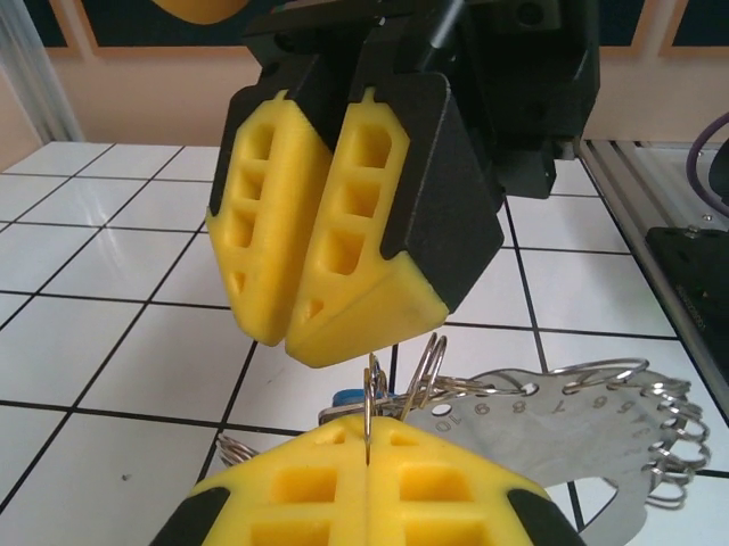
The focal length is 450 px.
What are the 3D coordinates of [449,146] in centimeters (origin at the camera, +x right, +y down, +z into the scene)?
(1.8, -2.7, 9.5)

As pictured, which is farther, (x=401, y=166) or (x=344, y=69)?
(x=344, y=69)

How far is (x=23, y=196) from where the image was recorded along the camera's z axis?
50.0cm

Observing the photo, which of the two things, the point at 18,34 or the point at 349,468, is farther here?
the point at 18,34

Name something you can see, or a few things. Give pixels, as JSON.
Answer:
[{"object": "keyring", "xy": [535, 423]}]

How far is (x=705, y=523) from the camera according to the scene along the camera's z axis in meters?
0.223

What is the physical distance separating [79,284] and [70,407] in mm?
132

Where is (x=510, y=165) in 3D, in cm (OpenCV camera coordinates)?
(4.5, -3.3, 13.5)

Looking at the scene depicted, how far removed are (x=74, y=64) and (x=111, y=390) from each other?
0.531 metres

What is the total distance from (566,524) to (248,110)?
0.119m

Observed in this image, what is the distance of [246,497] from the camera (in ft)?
0.207

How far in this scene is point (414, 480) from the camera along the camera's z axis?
0.239ft

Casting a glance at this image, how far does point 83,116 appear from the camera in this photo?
0.651m

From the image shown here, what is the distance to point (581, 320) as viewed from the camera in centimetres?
33.4

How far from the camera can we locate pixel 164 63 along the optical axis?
1.939 feet

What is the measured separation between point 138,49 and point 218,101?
0.382 feet

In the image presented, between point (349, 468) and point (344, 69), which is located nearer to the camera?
point (349, 468)

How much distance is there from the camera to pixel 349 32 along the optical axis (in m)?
0.117
